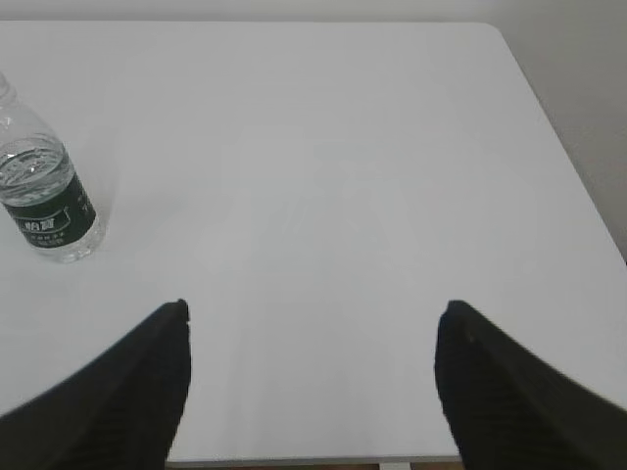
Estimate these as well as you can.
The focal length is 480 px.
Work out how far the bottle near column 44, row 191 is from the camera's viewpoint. About 36.5 centimetres.
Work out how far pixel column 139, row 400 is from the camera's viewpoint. About 8.7 centimetres.
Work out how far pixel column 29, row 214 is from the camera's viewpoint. About 37.4 centimetres.
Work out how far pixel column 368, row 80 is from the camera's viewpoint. About 61.1 centimetres.
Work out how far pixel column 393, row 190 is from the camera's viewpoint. About 49.1 centimetres.
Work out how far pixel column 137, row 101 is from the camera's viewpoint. About 57.2 centimetres.
